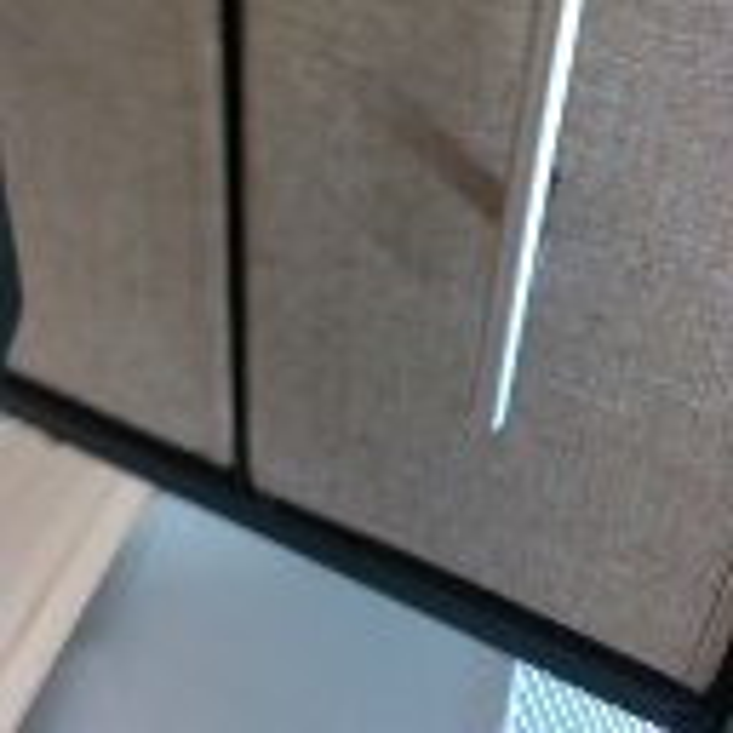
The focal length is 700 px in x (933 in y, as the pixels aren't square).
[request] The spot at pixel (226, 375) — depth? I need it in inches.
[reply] 13.7 in.
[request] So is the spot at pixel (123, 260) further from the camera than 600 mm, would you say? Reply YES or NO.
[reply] NO.
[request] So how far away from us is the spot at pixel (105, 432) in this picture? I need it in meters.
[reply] 0.385 m.
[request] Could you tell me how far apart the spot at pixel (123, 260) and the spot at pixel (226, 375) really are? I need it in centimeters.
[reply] 6.3 cm.
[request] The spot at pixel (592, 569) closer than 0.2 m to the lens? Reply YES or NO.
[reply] NO.
